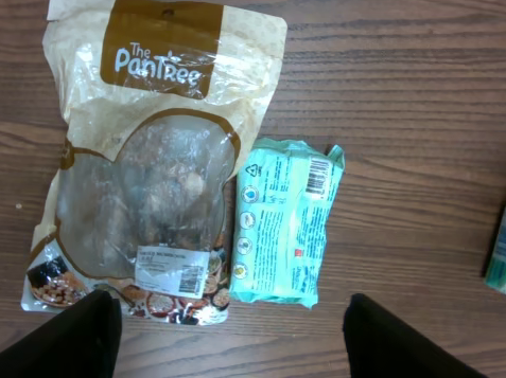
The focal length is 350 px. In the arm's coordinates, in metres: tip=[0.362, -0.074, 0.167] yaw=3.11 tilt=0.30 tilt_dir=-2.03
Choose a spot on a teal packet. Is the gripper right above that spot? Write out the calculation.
Teal packet: at (289, 176)
Where the gripper would land: (199, 200)
Error right in the picture ~ 0.065 m
Error up in the picture ~ 0.015 m
Picture right, in the arm's axes = (cos(yaw), sin(yaw)) = (cos(3.11), sin(3.11)) = (-1.000, 0.032)
Picture up, in the arm's axes = (-sin(yaw), cos(yaw)) = (-0.032, -1.000)
Move = error right * picture right + error up * picture up = 0.065 * (-1.000, 0.032) + 0.015 * (-0.032, -1.000) = (-0.065, -0.013) m
Target = tip + move = (0.362, -0.074) + (-0.065, -0.013) = (0.297, -0.087) m
Distance to move = sqrt((-0.065)**2 + (-0.013)**2) = 0.066 m
Lined up (within 0.02 m)? 0.066 >= 0.02, so no
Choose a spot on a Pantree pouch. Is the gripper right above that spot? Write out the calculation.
Pantree pouch: at (167, 66)
Where the gripper would land: (199, 200)
Error right in the picture ~ -0.021 m
Error up in the picture ~ 0.087 m
Picture right, in the arm's axes = (cos(yaw), sin(yaw)) = (cos(3.11), sin(3.11)) = (-1.000, 0.032)
Picture up, in the arm's axes = (-sin(yaw), cos(yaw)) = (-0.032, -1.000)
Move = error right * picture right + error up * picture up = -0.021 * (-1.000, 0.032) + 0.087 * (-0.032, -1.000) = (0.018, -0.088) m
Target = tip + move = (0.362, -0.074) + (0.018, -0.088) = (0.380, -0.162) m
Distance to move = sqrt(0.018**2 + (-0.088)**2) = 0.090 m
Lined up (within 0.02 m)? 0.090 >= 0.02, so no
